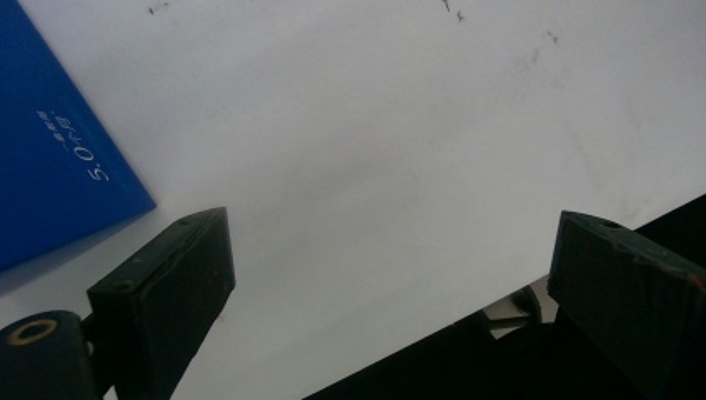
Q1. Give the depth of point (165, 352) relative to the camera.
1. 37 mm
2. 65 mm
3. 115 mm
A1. 2

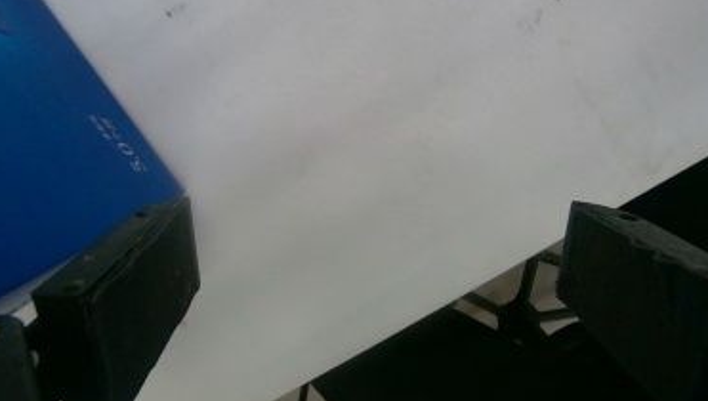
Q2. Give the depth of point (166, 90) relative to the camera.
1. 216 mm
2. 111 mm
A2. 1

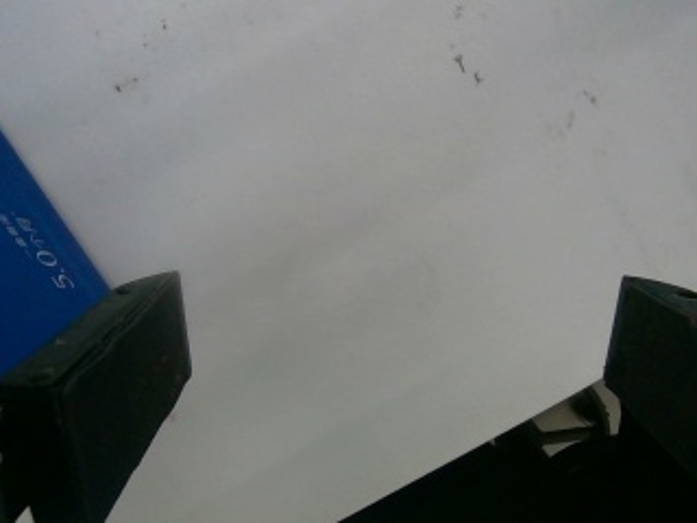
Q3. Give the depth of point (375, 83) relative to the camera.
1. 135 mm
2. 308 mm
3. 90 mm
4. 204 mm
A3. 4

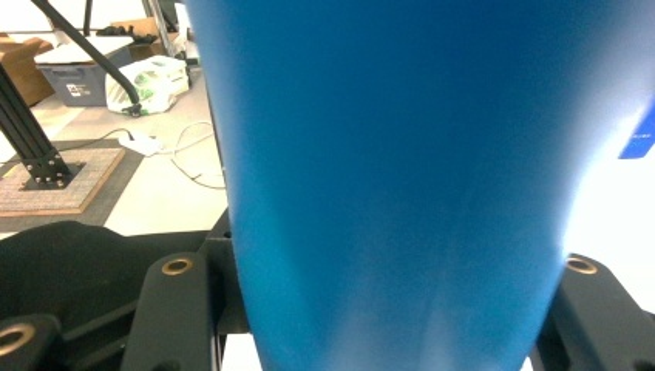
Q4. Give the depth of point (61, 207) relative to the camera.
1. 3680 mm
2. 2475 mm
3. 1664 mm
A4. 3

